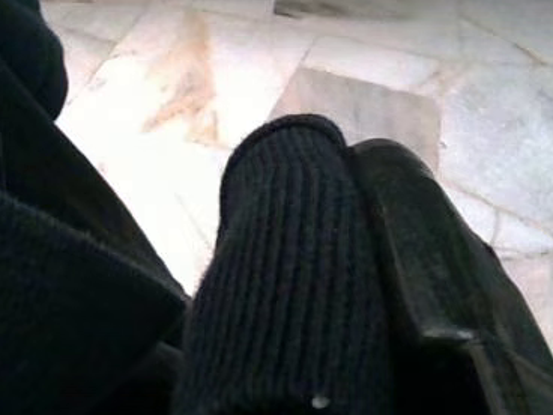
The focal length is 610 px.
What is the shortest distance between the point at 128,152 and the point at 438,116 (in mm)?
487

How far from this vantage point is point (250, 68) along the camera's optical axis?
1.016 m

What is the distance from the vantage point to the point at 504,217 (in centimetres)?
85.7

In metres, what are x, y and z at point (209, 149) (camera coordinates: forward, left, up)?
(0.936, 0.104, 0.090)

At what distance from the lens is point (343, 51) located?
102.8 centimetres

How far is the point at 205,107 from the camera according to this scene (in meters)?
0.981

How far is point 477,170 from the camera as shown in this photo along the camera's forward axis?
897 millimetres

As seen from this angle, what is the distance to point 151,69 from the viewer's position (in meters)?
1.035

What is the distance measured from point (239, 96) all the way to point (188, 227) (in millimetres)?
247

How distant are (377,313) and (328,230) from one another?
1.0 centimetres

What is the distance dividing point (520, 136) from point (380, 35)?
292 mm

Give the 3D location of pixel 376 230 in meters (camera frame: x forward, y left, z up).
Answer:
(0.067, -0.011, -0.002)

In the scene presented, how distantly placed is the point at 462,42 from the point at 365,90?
192mm

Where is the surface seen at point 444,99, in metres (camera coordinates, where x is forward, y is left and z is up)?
(0.966, -0.263, 0.170)

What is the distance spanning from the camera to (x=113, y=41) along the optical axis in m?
1.080

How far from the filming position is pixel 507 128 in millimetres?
931

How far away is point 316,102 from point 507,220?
13.28 inches

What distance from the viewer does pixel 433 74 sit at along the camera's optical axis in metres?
0.994
